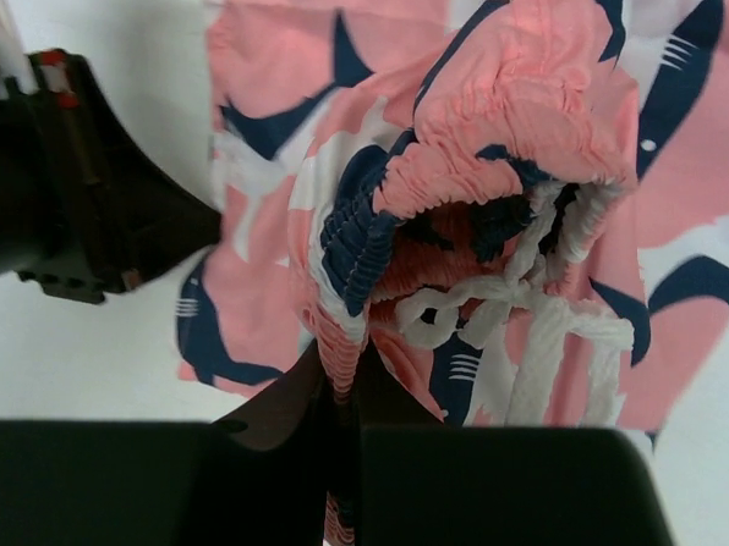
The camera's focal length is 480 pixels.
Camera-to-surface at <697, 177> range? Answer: Around 0.213 m
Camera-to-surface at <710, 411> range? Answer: Around 0.240 m
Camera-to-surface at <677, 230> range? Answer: Around 0.219 m
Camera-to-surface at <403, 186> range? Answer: Around 0.090 m
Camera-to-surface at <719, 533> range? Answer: Around 0.257 m
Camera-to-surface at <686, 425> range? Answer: Around 0.245 m
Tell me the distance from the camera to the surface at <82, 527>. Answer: Around 0.029 m
